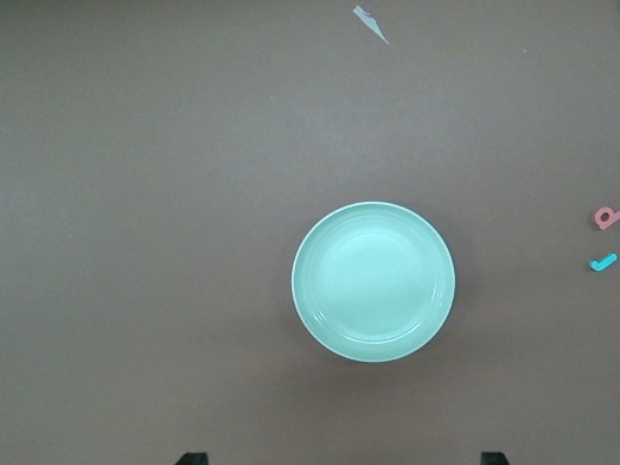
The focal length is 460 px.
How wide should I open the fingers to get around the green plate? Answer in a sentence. That'd be about 19.7 cm.
